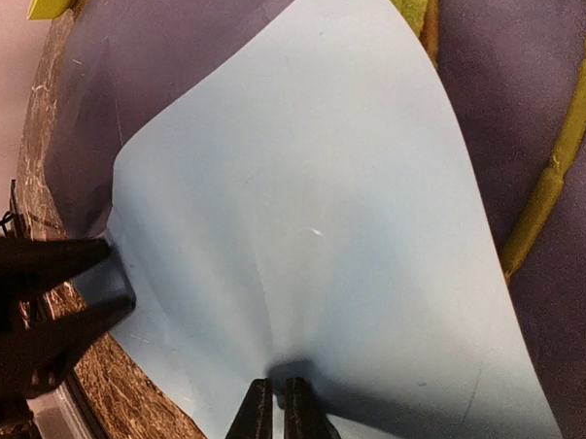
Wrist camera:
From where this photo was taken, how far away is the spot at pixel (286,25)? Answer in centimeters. 9.9
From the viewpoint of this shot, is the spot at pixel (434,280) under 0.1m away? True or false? True
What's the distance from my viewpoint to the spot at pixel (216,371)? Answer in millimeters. 118
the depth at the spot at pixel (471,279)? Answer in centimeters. 6.9
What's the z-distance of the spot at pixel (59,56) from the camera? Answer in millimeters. 295
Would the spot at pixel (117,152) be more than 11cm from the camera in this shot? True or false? True
